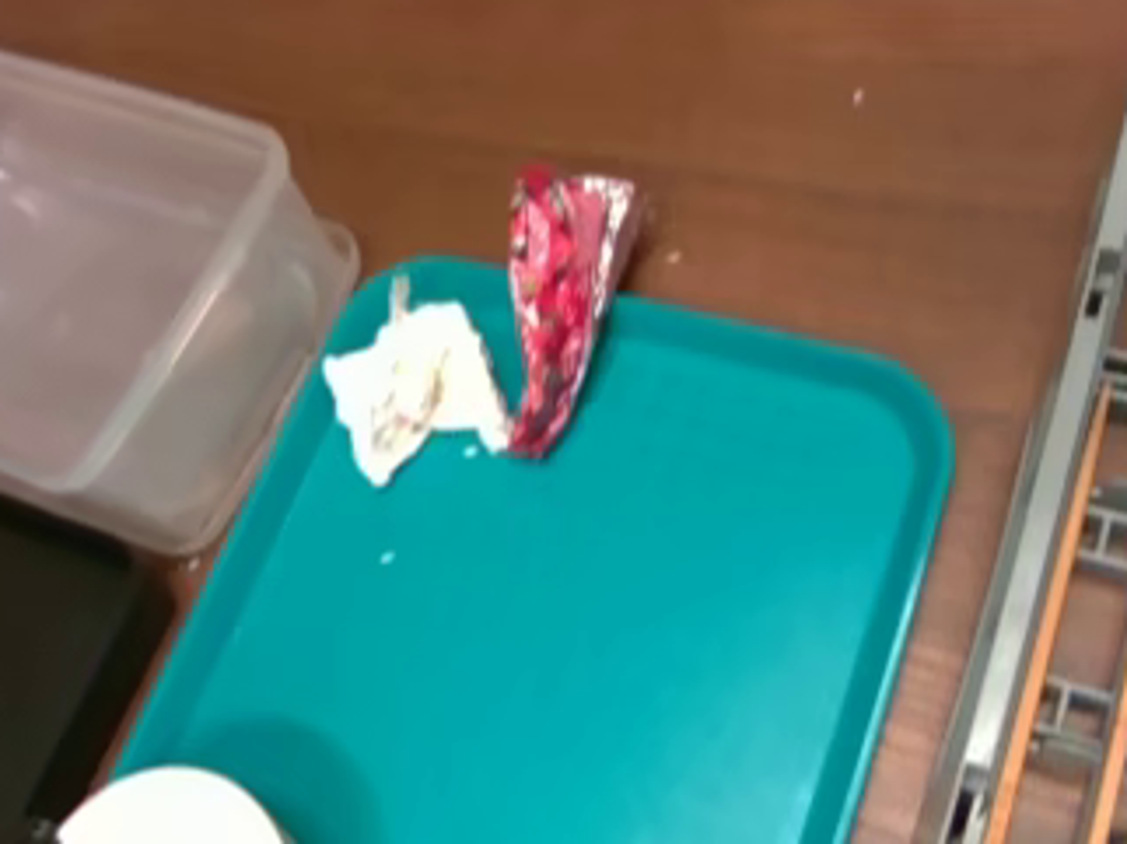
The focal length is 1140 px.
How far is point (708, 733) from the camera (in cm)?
45.9
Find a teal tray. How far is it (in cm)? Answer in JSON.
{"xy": [530, 670], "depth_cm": 48.5}
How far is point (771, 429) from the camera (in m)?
0.504
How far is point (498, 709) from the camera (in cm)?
48.1
